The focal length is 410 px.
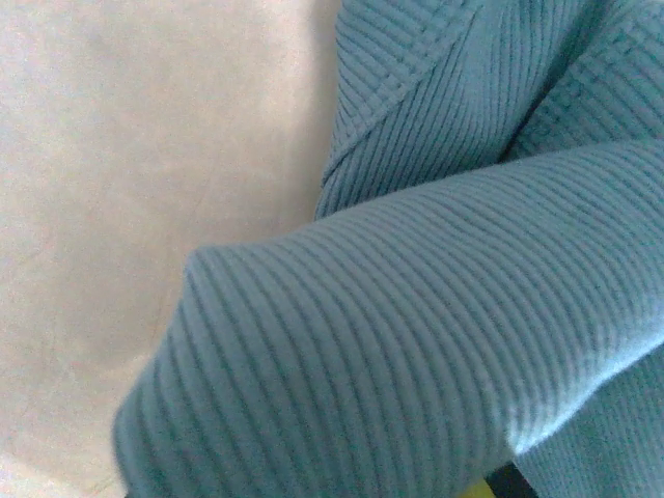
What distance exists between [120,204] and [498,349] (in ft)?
0.218

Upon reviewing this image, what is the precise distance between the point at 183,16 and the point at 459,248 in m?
0.057

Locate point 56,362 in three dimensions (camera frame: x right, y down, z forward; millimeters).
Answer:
(-54, 22, 80)

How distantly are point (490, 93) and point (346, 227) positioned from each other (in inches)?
1.63

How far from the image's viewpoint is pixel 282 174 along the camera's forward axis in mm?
80

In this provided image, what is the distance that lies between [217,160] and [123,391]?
5.4 cm

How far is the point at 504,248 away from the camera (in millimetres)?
61

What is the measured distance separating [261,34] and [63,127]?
36 mm

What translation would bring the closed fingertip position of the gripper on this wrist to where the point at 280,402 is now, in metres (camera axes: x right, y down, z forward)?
(-0.006, -0.016, -0.042)

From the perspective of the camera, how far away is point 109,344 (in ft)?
0.271

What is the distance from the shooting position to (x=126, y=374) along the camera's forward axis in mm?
86

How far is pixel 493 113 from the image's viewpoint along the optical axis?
81mm

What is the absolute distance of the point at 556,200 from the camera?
2.59 inches

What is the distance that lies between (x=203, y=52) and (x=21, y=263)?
4.9 cm

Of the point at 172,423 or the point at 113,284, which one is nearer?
the point at 172,423

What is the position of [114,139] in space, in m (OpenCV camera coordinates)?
(-0.036, -0.019, 0.069)

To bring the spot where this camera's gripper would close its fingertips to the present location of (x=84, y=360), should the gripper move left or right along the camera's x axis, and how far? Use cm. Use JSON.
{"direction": "left", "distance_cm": 5.0}

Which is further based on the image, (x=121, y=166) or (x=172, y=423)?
(x=121, y=166)

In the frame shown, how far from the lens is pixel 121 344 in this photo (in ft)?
0.273

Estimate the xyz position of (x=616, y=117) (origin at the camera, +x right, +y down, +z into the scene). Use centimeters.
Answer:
(5.5, -2.5, 7.7)

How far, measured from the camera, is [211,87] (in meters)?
0.070

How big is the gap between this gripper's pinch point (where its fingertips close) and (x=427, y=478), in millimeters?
43

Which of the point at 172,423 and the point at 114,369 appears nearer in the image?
the point at 172,423

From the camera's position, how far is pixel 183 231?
78 millimetres
